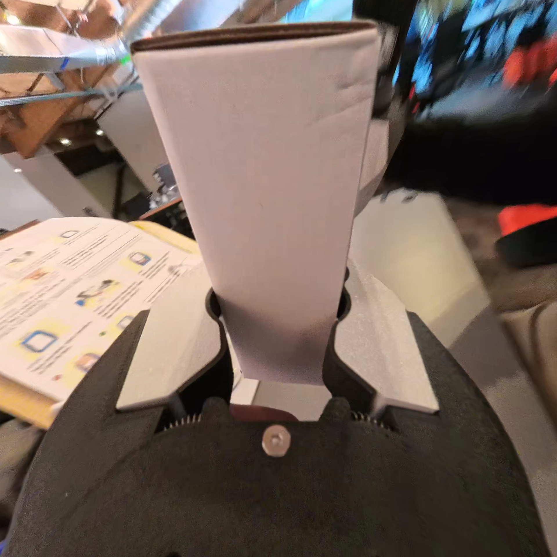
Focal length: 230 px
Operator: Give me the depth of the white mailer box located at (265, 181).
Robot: 6.5 cm
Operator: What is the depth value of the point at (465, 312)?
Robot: 35.9 cm
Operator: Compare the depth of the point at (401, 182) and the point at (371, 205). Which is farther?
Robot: the point at (371, 205)
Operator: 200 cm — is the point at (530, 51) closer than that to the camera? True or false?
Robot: false
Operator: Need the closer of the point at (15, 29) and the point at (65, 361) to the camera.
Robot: the point at (65, 361)
